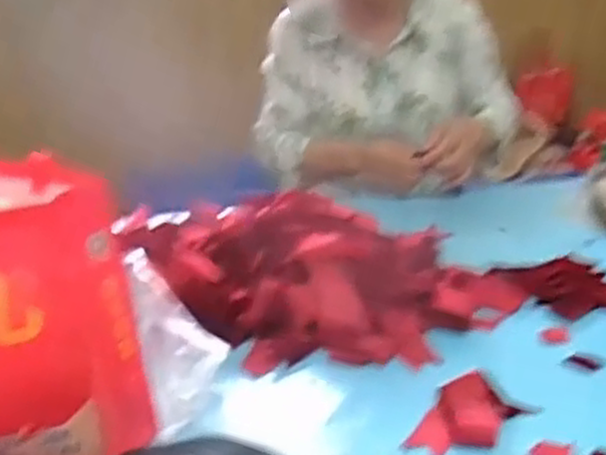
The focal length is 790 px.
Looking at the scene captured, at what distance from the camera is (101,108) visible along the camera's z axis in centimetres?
263.9

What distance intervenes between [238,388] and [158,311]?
0.396ft

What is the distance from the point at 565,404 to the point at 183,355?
40.0cm

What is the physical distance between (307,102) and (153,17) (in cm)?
125.4

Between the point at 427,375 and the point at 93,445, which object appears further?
the point at 427,375

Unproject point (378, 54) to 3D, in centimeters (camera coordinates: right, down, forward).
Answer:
(13.7, -31.0, 148.2)

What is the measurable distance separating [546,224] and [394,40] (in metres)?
0.445

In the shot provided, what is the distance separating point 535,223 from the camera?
1.277 meters

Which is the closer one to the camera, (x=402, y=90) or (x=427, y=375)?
(x=427, y=375)

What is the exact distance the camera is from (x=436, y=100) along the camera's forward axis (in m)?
1.528

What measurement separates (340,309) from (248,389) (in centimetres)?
14.5

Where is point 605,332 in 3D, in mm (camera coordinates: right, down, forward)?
(361, 127, 933)

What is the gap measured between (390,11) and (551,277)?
0.604 metres

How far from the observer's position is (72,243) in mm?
650

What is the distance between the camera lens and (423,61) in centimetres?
150.8

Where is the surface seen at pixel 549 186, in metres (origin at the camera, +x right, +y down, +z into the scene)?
(0.430, -0.069, 1.390)

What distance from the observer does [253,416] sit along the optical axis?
822mm

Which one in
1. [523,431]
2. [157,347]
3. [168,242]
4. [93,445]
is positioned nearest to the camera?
[93,445]

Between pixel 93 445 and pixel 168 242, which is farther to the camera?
pixel 168 242

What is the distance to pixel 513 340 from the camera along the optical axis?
3.016ft

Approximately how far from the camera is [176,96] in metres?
2.602

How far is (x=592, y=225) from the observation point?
126.2cm

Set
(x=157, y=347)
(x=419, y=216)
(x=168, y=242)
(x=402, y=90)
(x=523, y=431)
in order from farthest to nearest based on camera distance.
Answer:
(x=402, y=90) > (x=419, y=216) > (x=168, y=242) > (x=157, y=347) > (x=523, y=431)
